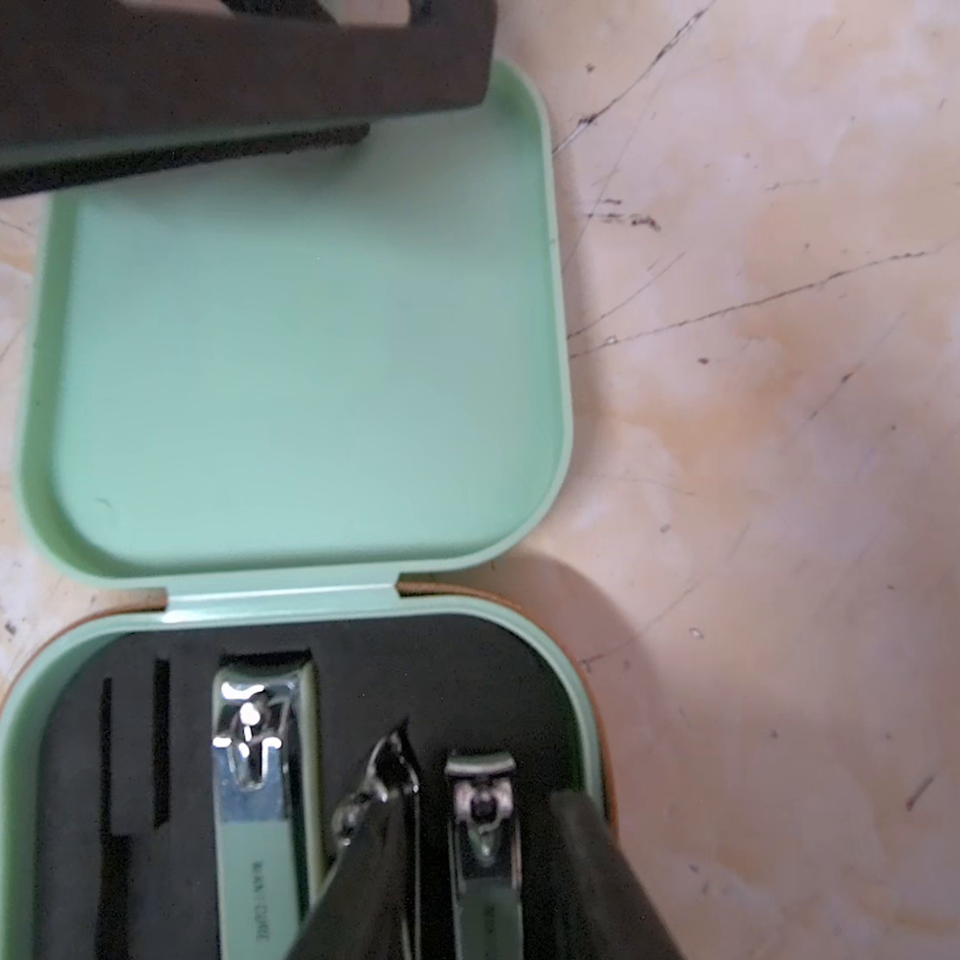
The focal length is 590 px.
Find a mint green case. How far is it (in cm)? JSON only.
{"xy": [298, 363], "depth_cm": 12.0}
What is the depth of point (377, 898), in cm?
7.8
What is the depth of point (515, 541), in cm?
11.4
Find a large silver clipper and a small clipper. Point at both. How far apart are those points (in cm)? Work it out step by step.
Large silver clipper: at (259, 817), depth ≈ 10.6 cm
Small clipper: at (484, 872), depth ≈ 10.6 cm
Offset in the image plane ≈ 4.2 cm
Depth offset = 10.6 - 10.6 = 0.0 cm
Straight-line distance = sqrt(offset in the image plane^2 + depth offset^2) = sqrt(4.2^2 + 0.0^2) = 4.2 cm
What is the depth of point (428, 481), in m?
0.118
